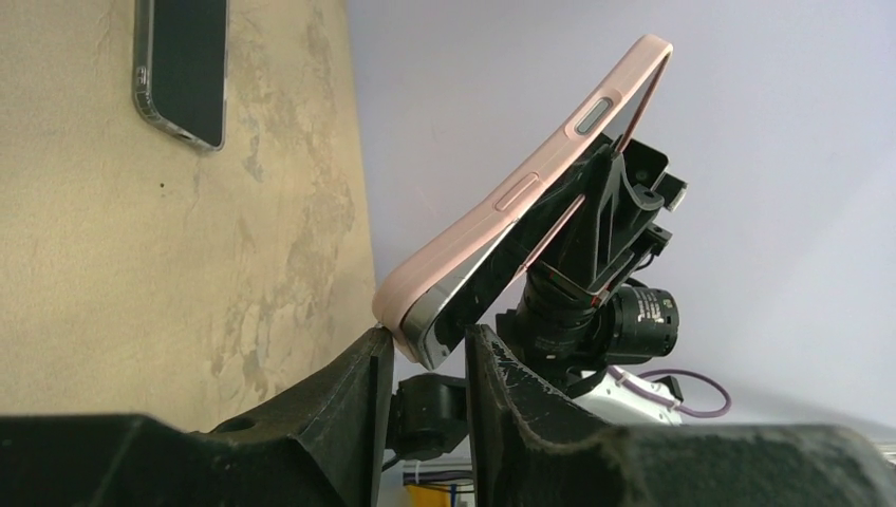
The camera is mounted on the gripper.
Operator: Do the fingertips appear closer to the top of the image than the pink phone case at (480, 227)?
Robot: No
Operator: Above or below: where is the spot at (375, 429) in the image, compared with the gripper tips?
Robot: Below
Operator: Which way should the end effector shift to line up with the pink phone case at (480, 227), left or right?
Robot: Right
